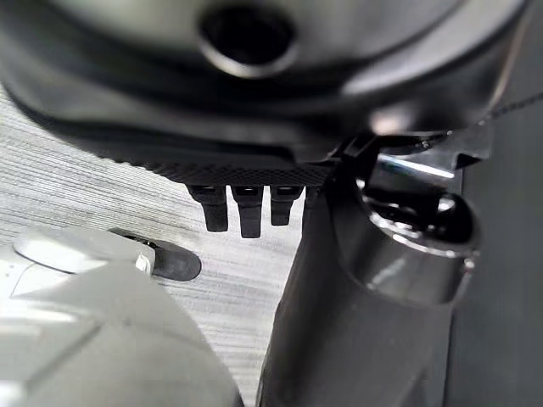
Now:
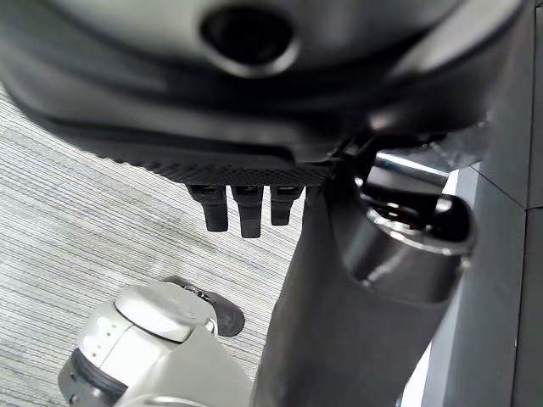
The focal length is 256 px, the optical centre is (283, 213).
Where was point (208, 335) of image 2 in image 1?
[132, 269]
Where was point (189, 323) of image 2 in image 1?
[107, 258]
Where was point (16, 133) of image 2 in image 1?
out of view
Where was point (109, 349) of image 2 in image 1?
[10, 291]
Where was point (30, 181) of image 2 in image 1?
out of view
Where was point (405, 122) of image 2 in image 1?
on the gripper
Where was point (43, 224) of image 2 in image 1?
out of view
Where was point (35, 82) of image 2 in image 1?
on the gripper
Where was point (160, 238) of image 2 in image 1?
[100, 196]
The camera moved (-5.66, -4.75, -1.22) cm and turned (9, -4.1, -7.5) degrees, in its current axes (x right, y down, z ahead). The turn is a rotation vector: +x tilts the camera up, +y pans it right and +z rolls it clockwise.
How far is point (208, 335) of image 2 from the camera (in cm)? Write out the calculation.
Same point in image 1: (132, 269)
Lens distortion: small
Without the rotation = (132, 269) rotated by (-9, 4.1, 7.5) degrees = (142, 290)
Shift in x = 142 - 208 = -66 px
Pixels from centre = 142 - 283 = -141 px
Depth = (focal length * move right - pixels from centre * move ahead) / shift = (256 * (-5.66) - (-141) * (-1.22)) / (-66) = (-1448.96 - 172.02) / (-66) = -1620.98 / (-66) = 24.6 cm
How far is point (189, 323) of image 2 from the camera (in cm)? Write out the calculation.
Same point in image 1: (107, 258)
Lens distortion: small
Without the rotation = (107, 258) rotated by (-9, 4.1, 7.5) degrees = (121, 275)
Shift in x = 121 - 189 = -68 px
Pixels from centre = 121 - 283 = -162 px
Depth = (focal length * move right - pixels from centre * move ahead) / shift = (256 * (-5.66) - (-162) * (-1.22)) / (-68) = (-1448.96 - 197.64) / (-68) = -1646.6 / (-68) = 24.2 cm
